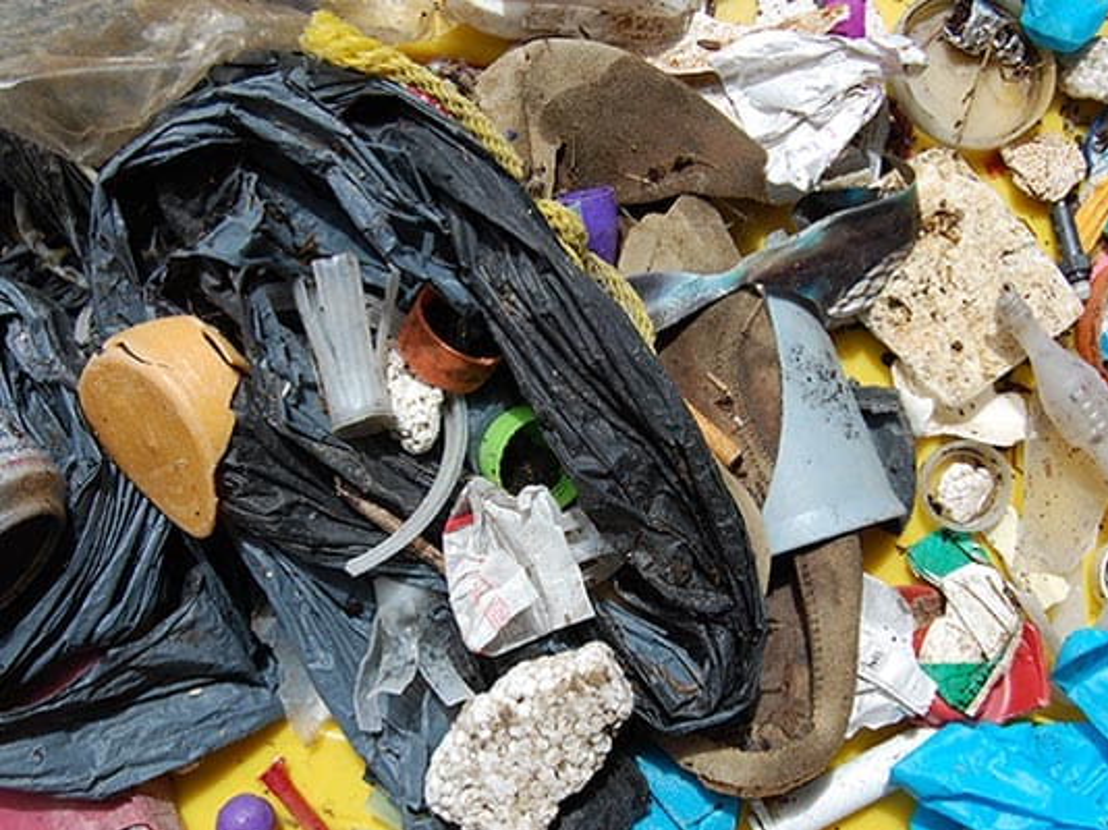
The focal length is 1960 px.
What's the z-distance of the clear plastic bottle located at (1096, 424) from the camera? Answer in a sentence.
From where the picture was taken, the clear plastic bottle located at (1096, 424) is about 69.6 centimeters away.
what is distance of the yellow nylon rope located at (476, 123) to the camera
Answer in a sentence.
From the lens, the yellow nylon rope located at (476, 123) is about 64.4 centimeters away.
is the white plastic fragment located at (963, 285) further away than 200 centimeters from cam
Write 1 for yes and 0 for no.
0
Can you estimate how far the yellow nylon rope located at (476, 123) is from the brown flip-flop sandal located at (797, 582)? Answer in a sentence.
The vector from the brown flip-flop sandal located at (797, 582) to the yellow nylon rope located at (476, 123) has a length of 19.1 centimeters.
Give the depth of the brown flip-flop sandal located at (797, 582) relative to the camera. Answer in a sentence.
In this image, the depth of the brown flip-flop sandal located at (797, 582) is roughly 67.9 centimeters.
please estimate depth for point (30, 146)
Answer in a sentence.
Measured from the camera, point (30, 146) is 66.0 centimeters away.
